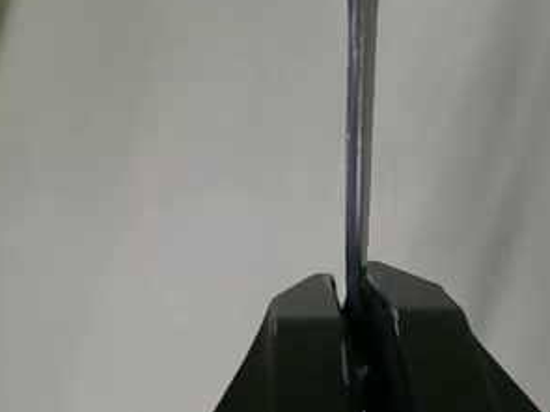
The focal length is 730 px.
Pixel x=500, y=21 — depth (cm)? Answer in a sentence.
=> Measured from the camera, pixel x=500, y=21 is 14.2cm away.
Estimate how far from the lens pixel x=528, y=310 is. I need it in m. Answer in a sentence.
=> The range from the camera to pixel x=528, y=310 is 0.143m.
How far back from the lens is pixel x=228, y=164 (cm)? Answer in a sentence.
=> Looking through the camera, pixel x=228, y=164 is about 16.2cm away.
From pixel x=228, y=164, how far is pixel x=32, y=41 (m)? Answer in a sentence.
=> Measured in 3D, the distance from pixel x=228, y=164 to pixel x=32, y=41 is 0.058m.
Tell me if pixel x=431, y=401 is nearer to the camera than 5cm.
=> no
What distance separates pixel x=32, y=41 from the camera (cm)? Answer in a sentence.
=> In camera coordinates, pixel x=32, y=41 has a depth of 17.7cm.
